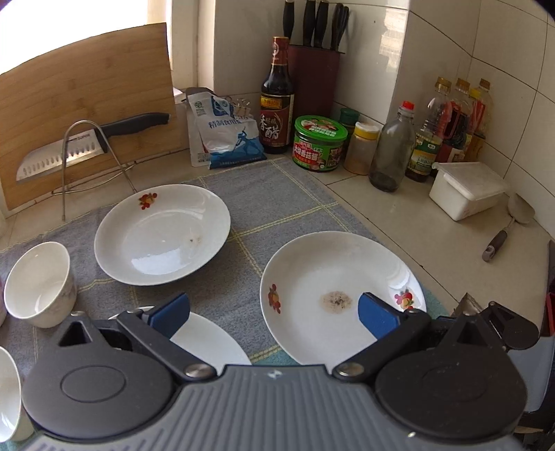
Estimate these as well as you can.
closer one (the spot at pixel column 449, row 275, the spot at pixel column 427, row 153): the spot at pixel column 449, row 275
closest to lens, the spot at pixel column 389, row 323 or the spot at pixel column 367, row 128: the spot at pixel column 389, row 323
distant one of the spot at pixel column 266, row 111, the spot at pixel column 401, row 410: the spot at pixel column 266, row 111
